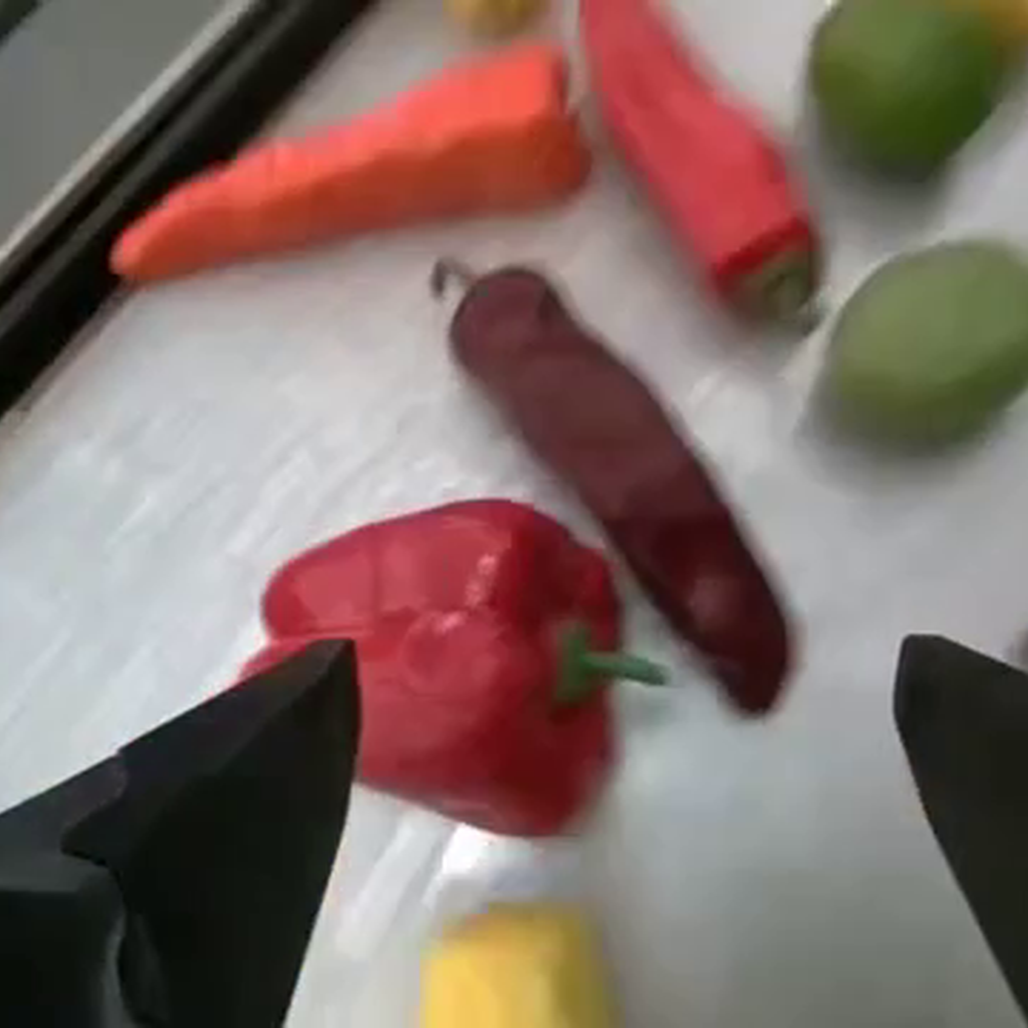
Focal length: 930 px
Input: distance from camera to the red bell pepper?
Output: That's 18.0 centimeters.
Input: What width must the gripper clear to close on the dark red chili?
Output: Around 2.9 centimeters across.
Input: Measure the dark red chili for me, longest side.
Output: 12.9 centimeters, roughly.
Input: how far the dark red chili at (626, 495) from the red bell pepper at (452, 663)
Output: My estimate is 6.1 centimeters.
